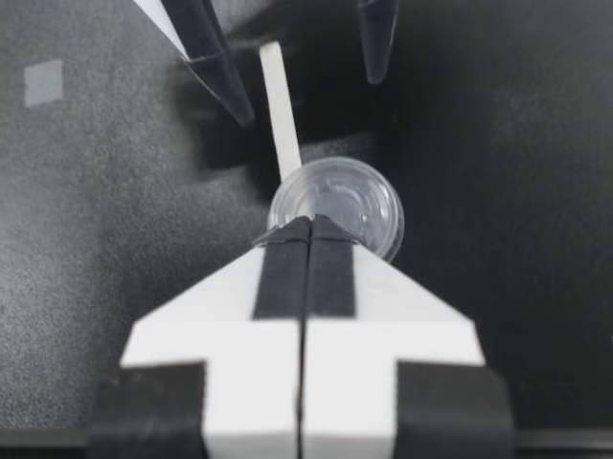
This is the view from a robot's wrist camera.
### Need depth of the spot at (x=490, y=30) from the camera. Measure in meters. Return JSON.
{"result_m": 0.252}

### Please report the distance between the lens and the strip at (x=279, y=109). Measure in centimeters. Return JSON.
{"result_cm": 25.5}

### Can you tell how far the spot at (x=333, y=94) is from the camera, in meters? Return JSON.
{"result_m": 0.254}

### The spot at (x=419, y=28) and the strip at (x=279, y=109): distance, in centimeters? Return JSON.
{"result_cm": 6.8}

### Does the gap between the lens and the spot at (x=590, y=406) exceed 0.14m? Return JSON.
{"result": true}

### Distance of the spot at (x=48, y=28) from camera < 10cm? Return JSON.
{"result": false}

